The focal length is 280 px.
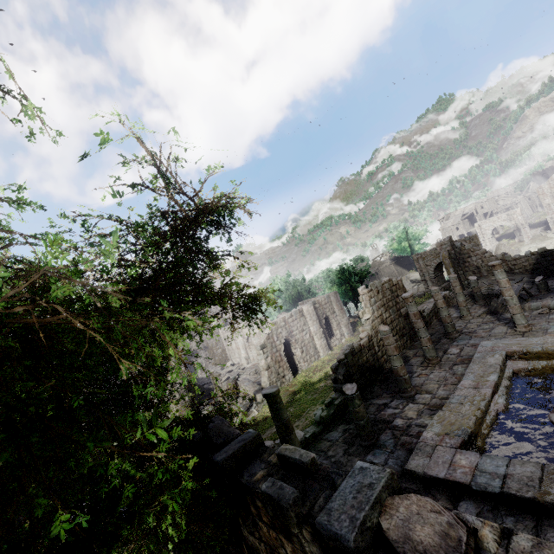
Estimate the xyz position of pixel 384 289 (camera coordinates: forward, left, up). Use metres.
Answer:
(18.78, -7.31, -0.85)

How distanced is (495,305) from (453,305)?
16.8ft

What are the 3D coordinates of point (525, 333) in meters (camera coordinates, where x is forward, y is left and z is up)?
(14.48, -13.01, -2.96)

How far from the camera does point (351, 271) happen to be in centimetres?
3731

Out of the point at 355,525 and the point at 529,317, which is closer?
the point at 355,525

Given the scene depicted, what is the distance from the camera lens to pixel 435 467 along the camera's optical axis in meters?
8.17

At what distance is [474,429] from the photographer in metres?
9.35

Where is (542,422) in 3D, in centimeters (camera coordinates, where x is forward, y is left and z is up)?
(909, -871, -479)

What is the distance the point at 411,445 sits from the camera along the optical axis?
9.81m

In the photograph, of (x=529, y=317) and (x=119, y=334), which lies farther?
(x=529, y=317)

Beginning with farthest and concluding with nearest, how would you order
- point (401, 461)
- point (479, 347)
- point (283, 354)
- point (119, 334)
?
point (283, 354)
point (479, 347)
point (401, 461)
point (119, 334)

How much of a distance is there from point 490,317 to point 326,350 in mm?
15555

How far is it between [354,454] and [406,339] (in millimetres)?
10392

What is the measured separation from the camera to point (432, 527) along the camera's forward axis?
7.18 feet

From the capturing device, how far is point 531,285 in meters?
21.7

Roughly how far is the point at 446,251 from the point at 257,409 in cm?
2307

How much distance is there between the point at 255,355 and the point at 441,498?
3382cm

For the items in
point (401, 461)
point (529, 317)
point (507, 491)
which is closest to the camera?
point (507, 491)

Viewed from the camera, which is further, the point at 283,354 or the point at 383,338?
the point at 283,354

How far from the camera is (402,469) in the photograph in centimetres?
897

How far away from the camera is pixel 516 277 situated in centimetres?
2352

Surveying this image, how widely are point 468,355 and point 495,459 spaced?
8.05m

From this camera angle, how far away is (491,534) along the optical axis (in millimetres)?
2135
